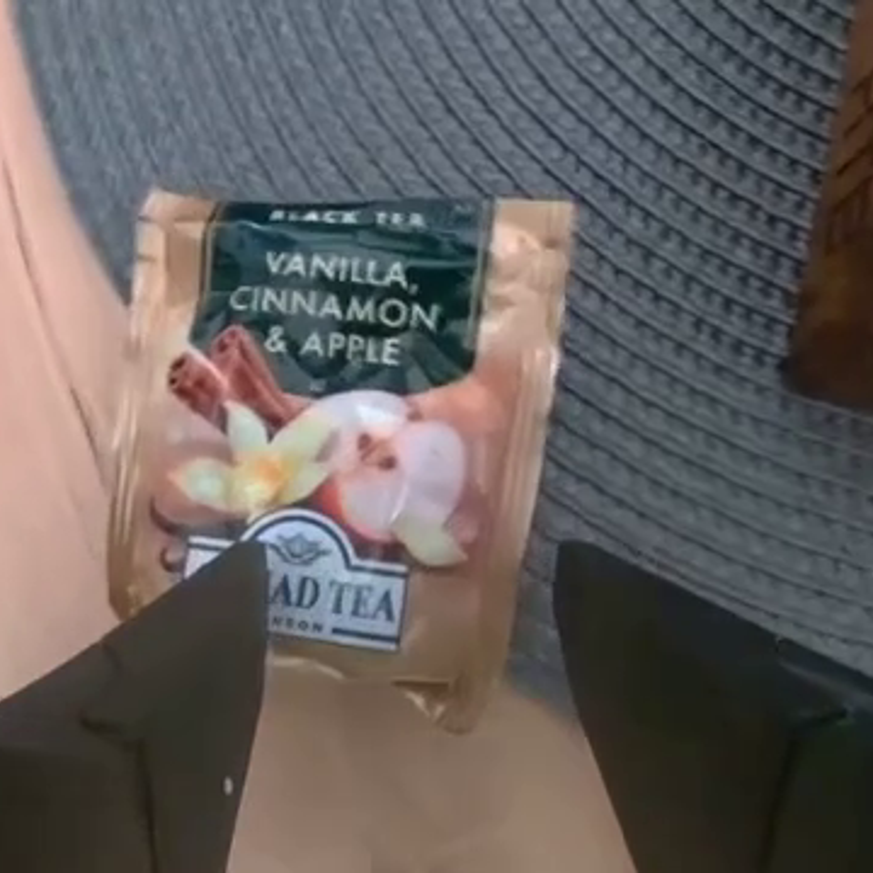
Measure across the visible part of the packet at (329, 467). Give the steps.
True size: about 6.6 cm
Edges: (308, 663), (358, 205)
Apparent size = sqrt((358 - 308)^2 + (663 - 205)^2) = 461 px
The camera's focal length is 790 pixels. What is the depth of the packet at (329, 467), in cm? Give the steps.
Distance from the camera = focal length * true size / apparent size = 790 * 6.6 / 461 = 11.3 cm
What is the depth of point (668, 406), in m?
0.124
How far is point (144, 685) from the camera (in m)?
0.065
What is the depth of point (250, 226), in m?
0.116
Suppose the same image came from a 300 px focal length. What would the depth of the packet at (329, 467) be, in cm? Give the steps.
Distance from the camera = focal length * true size / apparent size = 300 * 6.6 / 461 = 4.3 cm
